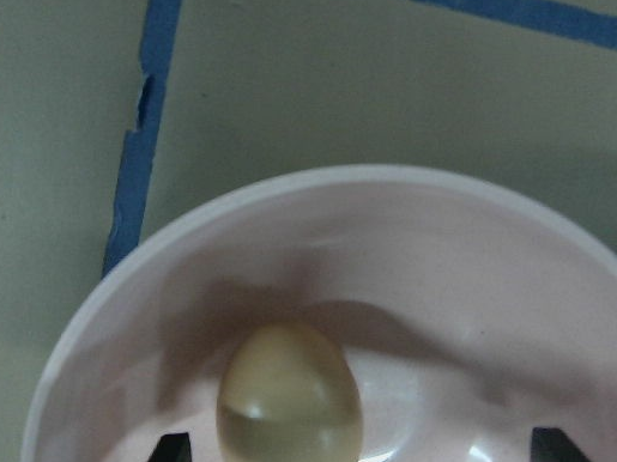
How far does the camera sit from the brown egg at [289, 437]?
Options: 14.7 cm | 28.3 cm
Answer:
14.7 cm
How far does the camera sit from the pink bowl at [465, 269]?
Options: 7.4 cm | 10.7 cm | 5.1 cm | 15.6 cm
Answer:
15.6 cm
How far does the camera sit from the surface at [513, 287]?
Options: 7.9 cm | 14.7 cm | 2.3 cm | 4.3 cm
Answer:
14.7 cm
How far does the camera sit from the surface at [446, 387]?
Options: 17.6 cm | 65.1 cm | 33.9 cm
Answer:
17.6 cm
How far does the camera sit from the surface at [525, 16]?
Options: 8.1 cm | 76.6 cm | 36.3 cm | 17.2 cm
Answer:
17.2 cm
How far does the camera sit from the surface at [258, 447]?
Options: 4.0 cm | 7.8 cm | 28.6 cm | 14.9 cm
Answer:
14.9 cm
